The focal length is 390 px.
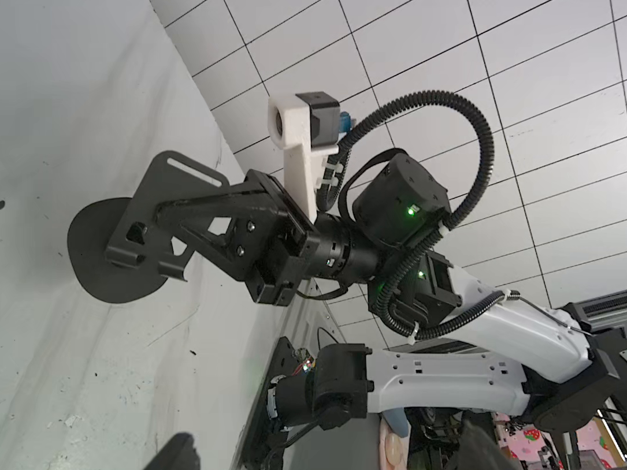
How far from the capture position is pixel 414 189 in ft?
1.002

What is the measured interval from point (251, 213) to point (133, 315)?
0.198 meters

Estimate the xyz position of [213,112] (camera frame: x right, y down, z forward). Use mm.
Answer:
(-177, -205, 687)

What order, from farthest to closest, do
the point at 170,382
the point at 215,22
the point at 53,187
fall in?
the point at 215,22, the point at 170,382, the point at 53,187

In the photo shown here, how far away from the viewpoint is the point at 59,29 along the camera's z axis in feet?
1.347

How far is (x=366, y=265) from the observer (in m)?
0.344

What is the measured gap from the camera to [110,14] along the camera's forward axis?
0.492 metres

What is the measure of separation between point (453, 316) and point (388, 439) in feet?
1.967

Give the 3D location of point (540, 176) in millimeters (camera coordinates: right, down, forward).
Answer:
(377, -90, 647)

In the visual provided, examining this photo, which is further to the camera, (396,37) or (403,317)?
(396,37)

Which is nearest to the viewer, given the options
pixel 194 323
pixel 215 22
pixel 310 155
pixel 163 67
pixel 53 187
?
pixel 310 155

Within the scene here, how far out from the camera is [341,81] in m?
0.630

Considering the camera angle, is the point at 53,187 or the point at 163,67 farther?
the point at 163,67

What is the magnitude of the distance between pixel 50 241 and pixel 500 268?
2.312 feet

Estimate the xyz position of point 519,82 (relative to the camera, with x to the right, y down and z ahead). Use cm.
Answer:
(31.2, -21.8, 58.9)

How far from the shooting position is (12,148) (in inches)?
12.89

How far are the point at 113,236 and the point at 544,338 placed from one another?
408 mm

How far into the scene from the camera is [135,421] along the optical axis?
0.360 m

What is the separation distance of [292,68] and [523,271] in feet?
1.774

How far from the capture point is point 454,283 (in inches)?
15.20

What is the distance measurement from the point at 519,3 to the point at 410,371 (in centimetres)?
49.9

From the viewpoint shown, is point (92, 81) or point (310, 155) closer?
point (310, 155)

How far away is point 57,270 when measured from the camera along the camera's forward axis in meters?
0.334
